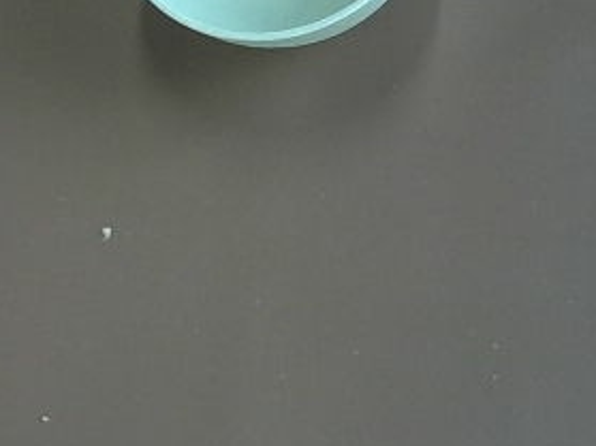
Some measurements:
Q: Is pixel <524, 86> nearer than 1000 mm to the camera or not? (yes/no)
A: yes
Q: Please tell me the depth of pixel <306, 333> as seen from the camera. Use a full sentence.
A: The depth of pixel <306, 333> is 410 mm.
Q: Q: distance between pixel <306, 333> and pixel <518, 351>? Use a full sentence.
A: Going straight from pixel <306, 333> to pixel <518, 351> covers 86 mm.
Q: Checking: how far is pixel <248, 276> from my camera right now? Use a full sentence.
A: Seen from the camera, pixel <248, 276> lies at a depth of 420 mm.
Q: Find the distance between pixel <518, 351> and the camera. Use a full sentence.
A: Looking through the camera, pixel <518, 351> is about 388 mm away.
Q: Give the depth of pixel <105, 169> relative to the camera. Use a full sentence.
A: From where the picture was taken, pixel <105, 169> is about 445 mm away.
